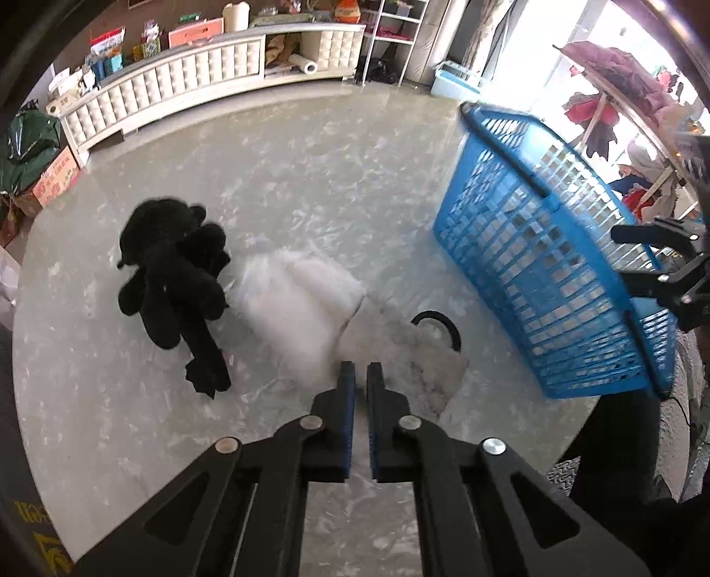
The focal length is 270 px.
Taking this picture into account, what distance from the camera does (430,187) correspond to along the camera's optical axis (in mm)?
291

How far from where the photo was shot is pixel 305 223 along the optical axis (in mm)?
236

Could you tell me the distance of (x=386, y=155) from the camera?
304mm

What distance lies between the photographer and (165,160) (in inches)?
9.73

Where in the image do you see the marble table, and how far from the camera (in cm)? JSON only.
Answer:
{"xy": [310, 177], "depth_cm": 26.4}

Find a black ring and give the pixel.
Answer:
(448, 328)

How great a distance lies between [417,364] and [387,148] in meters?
0.276

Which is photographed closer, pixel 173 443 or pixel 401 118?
pixel 173 443

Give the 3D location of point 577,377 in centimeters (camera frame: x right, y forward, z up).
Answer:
(18.0, 16.3, -6.6)

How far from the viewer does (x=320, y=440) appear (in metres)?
0.073

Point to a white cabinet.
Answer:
[199, 84]

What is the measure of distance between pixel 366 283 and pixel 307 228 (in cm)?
7.4

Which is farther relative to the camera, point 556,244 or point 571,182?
point 571,182

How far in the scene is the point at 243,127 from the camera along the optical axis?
0.953 feet

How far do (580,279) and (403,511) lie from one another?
196mm

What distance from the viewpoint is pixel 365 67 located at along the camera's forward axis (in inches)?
47.02

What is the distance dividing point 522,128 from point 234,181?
29.9 cm

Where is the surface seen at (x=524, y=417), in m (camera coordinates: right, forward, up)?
(0.147, 0.192, -0.106)

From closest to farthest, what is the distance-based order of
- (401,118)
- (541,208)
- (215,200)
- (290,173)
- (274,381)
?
(541,208), (274,381), (215,200), (290,173), (401,118)

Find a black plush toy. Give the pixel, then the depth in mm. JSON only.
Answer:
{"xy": [177, 275], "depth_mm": 142}

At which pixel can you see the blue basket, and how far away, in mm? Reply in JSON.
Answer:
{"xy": [554, 275], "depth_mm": 149}

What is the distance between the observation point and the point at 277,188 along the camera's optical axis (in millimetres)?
249

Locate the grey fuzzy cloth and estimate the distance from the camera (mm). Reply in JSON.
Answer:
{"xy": [422, 368], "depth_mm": 165}
